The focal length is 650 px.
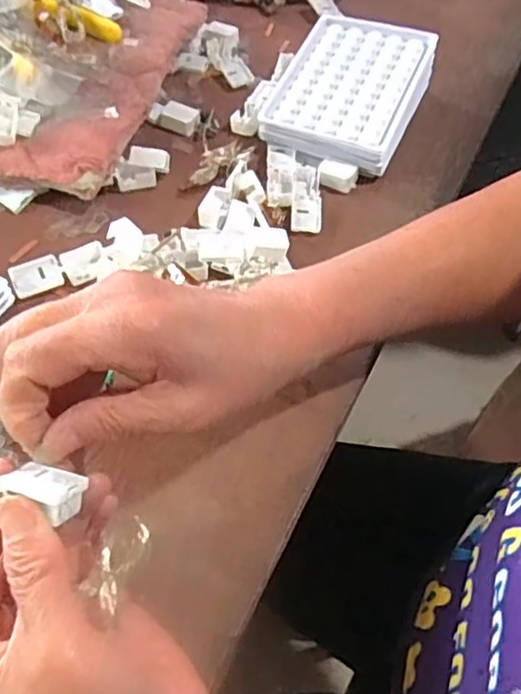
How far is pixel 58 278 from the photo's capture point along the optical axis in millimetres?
386

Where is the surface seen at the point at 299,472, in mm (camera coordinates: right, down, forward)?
(20, 62, 327)

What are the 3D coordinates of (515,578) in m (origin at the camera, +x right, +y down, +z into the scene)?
(0.094, 0.084, 0.235)

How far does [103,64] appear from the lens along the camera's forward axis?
17.76 inches

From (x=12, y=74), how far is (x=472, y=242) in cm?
30.2

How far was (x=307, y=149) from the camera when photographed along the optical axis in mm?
458

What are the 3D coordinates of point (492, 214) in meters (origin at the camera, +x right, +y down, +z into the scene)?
(0.120, -0.069, 0.329)

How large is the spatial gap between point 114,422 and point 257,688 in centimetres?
32.7

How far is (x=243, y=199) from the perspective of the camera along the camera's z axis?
429 mm

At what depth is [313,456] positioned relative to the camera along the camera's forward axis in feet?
1.091

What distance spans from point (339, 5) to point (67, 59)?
11.04 inches

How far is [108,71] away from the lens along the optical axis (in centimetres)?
45.1

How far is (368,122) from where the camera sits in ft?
1.479

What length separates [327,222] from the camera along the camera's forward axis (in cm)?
42.8

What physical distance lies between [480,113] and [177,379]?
1.288 ft

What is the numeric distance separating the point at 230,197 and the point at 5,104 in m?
0.154

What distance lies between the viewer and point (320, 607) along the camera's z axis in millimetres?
509
